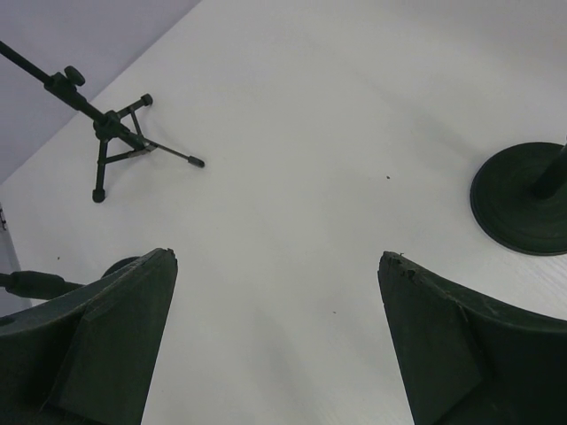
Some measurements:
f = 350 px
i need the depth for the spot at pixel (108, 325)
Roughly 9.1 centimetres
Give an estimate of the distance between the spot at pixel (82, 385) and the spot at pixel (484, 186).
Roughly 35.5 centimetres
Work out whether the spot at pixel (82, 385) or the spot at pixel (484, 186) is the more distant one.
The spot at pixel (484, 186)
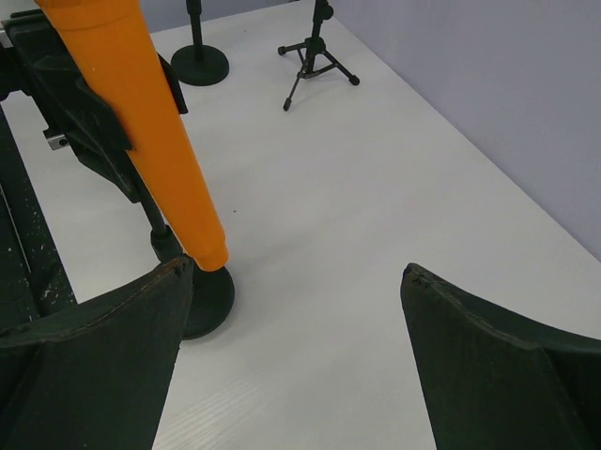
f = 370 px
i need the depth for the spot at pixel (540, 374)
Roughly 6.2 centimetres
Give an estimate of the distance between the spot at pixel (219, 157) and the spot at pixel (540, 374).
Roughly 58.1 centimetres
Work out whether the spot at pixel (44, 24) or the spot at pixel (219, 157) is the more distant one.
The spot at pixel (219, 157)
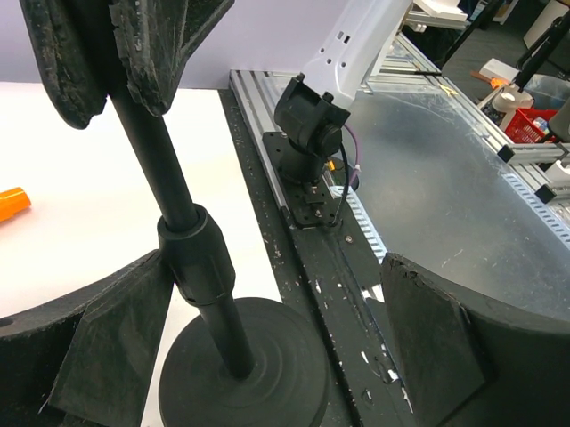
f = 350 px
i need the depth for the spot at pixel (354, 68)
Roughly 39.6 centimetres
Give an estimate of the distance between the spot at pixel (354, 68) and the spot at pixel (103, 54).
Roughly 36.2 centimetres
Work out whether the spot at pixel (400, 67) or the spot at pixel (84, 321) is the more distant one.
The spot at pixel (400, 67)
